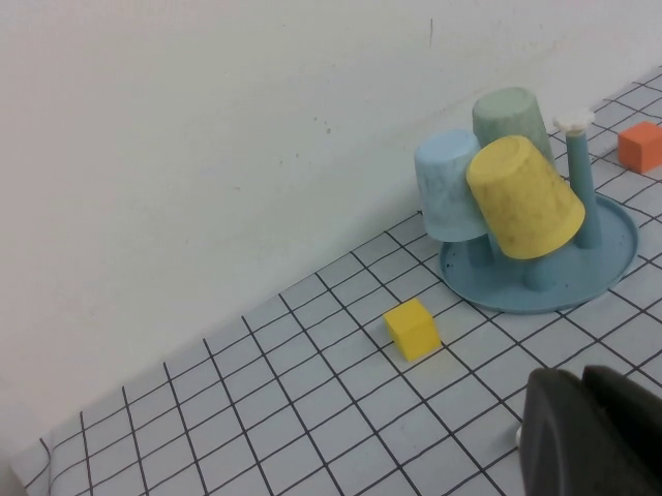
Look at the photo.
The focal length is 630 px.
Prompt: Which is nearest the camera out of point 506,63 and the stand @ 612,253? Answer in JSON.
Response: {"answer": "stand @ 612,253"}

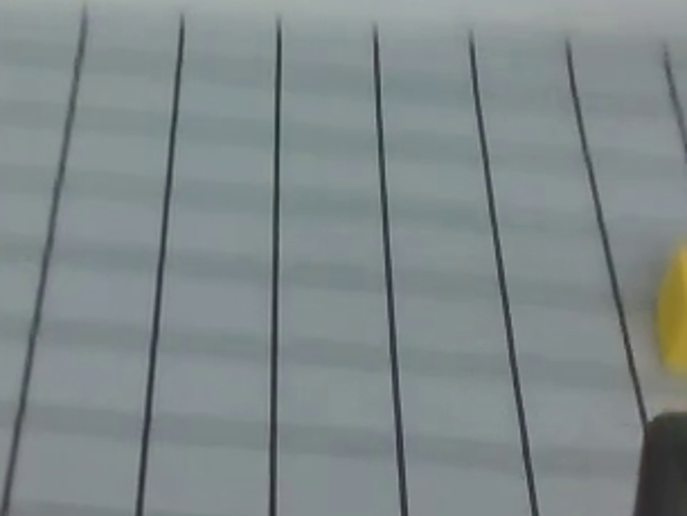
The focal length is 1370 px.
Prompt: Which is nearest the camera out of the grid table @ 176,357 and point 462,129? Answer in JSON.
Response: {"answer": "grid table @ 176,357"}

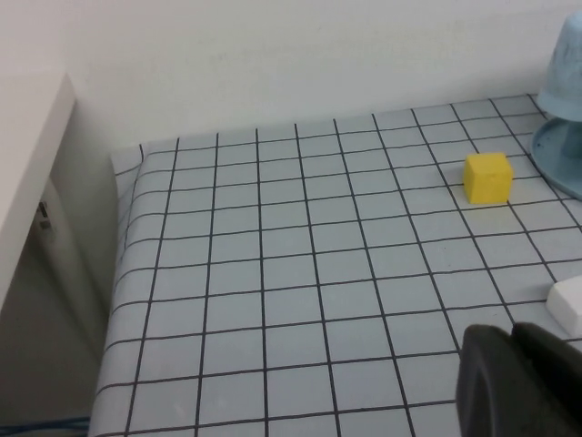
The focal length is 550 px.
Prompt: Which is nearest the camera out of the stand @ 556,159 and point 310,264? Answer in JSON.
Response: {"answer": "point 310,264"}

